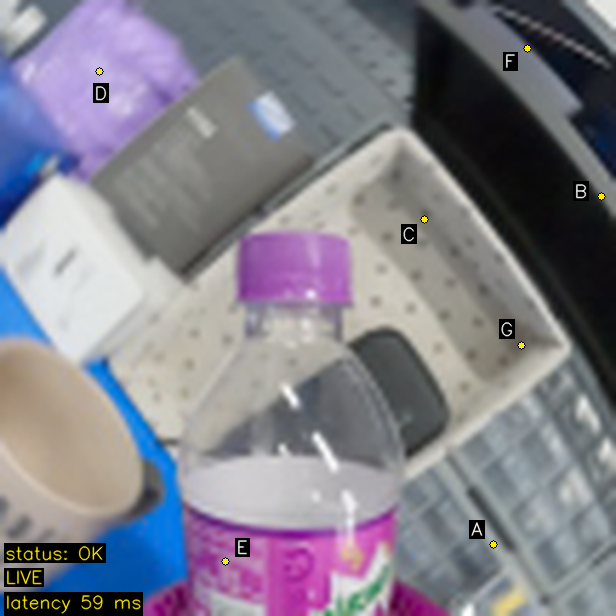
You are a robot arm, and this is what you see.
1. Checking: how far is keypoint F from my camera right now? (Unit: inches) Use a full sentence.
The estimated depth of keypoint F from the camera is 16.1in.
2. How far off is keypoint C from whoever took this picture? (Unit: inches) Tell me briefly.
Looking through the camera, keypoint C is about 19.0in away.
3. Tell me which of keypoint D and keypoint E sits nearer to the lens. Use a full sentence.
Comparing how far keypoint D and keypoint E are from the camera, the nearer is keypoint E.
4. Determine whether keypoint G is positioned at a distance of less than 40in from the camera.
yes
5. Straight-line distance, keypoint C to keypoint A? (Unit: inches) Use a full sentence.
Taking depth into account, keypoint C and keypoint A are 13.9in apart.
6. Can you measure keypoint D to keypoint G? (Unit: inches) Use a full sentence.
The real-world distance between keypoint D and keypoint G is approximately 20.3in.
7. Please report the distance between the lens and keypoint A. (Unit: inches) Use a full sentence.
By my estimate, keypoint A is 18.8in from the camera.
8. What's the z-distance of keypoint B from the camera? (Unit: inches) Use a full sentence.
In this image, the depth of keypoint B is roughly 13.9in.
